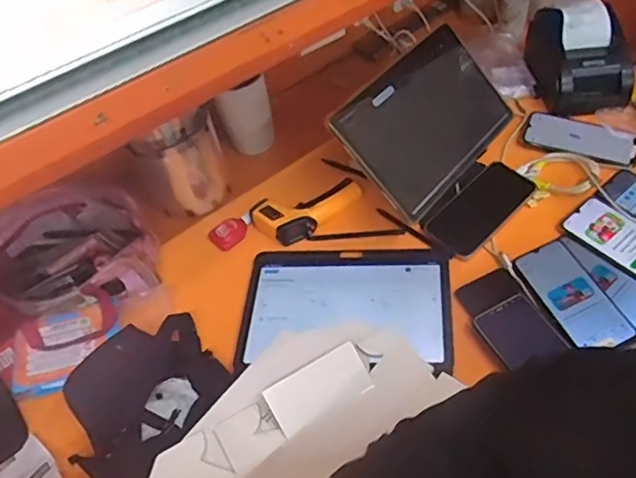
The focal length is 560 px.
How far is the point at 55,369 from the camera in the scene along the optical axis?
687 mm

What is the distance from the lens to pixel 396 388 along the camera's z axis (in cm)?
60.6

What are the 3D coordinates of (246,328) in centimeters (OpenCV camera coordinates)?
(-8.5, 11.0, 69.1)

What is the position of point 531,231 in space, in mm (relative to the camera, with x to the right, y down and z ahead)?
(292, -11, 735)

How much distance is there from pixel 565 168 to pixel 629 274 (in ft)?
0.604

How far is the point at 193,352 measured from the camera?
0.685m

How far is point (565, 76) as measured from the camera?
33.48 inches

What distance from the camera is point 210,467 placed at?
1.866ft

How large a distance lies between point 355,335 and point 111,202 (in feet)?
1.227

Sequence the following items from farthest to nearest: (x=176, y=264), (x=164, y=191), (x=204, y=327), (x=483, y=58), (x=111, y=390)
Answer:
(x=483, y=58)
(x=164, y=191)
(x=176, y=264)
(x=204, y=327)
(x=111, y=390)

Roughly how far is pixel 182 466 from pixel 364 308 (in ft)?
0.874

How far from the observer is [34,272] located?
2.392 feet

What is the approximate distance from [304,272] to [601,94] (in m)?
0.553

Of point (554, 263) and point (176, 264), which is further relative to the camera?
point (176, 264)

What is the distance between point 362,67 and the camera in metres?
0.966

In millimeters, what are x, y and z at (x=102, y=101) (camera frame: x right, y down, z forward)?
(-129, -83, 364)

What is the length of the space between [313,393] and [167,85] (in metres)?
0.348

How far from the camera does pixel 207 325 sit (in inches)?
27.78

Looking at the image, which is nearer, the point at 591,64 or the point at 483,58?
the point at 591,64

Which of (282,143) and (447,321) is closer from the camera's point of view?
(447,321)

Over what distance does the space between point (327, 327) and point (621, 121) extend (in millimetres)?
579

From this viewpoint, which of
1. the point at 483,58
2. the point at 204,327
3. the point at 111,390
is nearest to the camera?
the point at 111,390

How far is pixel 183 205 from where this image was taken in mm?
840
